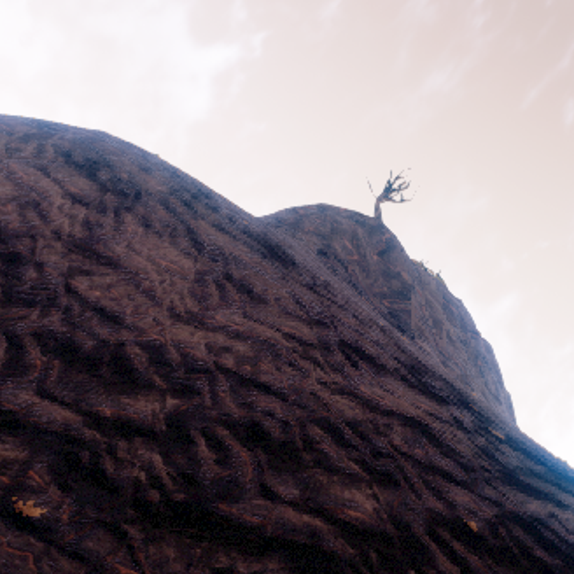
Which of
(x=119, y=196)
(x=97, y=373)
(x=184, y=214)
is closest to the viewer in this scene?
(x=97, y=373)

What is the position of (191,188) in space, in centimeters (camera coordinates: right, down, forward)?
(-276, -292, 1765)

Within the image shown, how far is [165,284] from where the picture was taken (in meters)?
11.2

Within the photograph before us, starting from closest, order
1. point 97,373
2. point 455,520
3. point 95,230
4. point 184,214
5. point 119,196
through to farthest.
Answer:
point 455,520 < point 97,373 < point 95,230 < point 119,196 < point 184,214

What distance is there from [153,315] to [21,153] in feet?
20.6

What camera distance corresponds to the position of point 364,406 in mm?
9030

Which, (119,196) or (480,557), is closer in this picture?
(480,557)

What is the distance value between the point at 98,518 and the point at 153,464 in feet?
3.62

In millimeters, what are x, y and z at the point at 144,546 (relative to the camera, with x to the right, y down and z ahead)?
(-1237, 2315, 4989)

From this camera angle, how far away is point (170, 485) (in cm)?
596

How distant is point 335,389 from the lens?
9272 mm

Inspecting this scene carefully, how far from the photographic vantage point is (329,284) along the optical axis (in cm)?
1592

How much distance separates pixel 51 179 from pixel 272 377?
7.51 meters

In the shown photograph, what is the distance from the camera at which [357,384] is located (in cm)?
974

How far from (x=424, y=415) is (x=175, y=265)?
6.02 m

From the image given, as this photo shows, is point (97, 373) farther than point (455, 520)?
Yes

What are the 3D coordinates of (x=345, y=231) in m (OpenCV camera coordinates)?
(3.04, -2.65, 27.78)

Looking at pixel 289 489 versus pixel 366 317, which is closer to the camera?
pixel 289 489

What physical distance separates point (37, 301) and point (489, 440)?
7.92m

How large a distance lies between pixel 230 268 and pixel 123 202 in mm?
3115

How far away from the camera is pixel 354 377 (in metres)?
9.96

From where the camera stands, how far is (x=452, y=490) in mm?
7330

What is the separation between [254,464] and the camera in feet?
22.0
